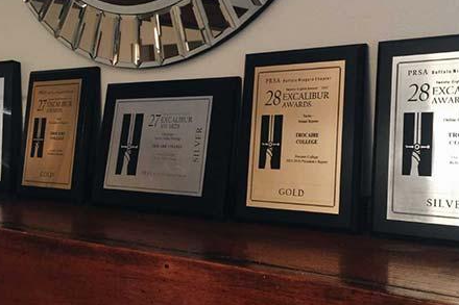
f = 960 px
Q1. Is the breadth of the gold award plaque at (296, 137) smaller than 0.062 metres? (Y/N)
A1. N

Q2. If I'm looking through this camera, how far away is the gold award plaque at (296, 137)?
A2. The estimated depth of the gold award plaque at (296, 137) from the camera is 1.6 metres.

